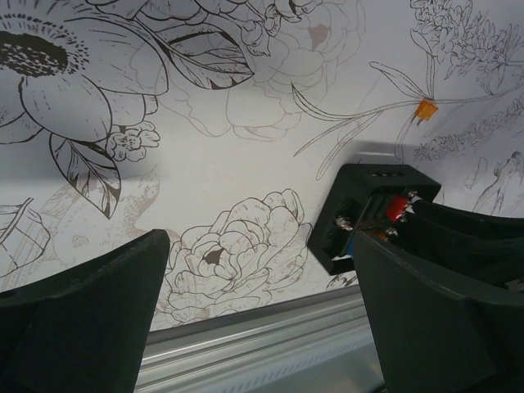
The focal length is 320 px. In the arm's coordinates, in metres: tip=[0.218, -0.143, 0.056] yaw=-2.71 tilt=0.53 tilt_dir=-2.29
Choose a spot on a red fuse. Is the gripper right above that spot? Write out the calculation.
Red fuse: at (399, 204)
Where the gripper would land: (208, 178)
Gap right in the image: about 0.141 m
Gap up in the image: about -0.053 m
Image right, in the arm's axes = (cos(yaw), sin(yaw)) = (cos(-2.71), sin(-2.71)) = (-0.908, -0.418)
Image up, in the arm's axes = (-sin(yaw), cos(yaw)) = (0.418, -0.908)
Move = gap right * image right + gap up * image up = 0.141 * (-0.908, -0.418) + (-0.053) * (0.418, -0.908) = (-0.150, -0.011) m
Target = tip + move = (0.218, -0.143) + (-0.150, -0.011) = (0.068, -0.154) m
Distance to move = sqrt((-0.150)^2 + (-0.011)^2) = 0.150 m
Lined up (within 0.02 m)? 0.150 >= 0.02, so no
